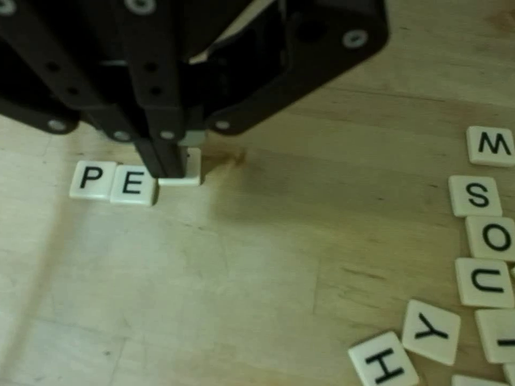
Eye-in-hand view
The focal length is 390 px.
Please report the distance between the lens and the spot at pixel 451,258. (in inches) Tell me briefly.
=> That's 6.5 in.
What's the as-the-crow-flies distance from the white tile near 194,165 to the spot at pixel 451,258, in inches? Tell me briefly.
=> Approximately 4.6 in.
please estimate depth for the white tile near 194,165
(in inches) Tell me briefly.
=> About 7.2 in from the camera.
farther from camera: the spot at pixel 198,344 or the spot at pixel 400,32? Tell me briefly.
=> The spot at pixel 400,32 is further.
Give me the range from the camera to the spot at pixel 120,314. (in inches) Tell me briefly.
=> The spot at pixel 120,314 sits about 6.0 in away.
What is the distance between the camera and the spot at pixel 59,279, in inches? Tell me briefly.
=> 6.2 in or so.
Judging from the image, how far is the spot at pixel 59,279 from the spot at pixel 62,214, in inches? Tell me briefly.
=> Straight line: 1.1 in.
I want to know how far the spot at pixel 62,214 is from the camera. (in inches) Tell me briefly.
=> Maybe 6.7 in.
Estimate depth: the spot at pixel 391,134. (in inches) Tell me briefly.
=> Approximately 7.5 in.
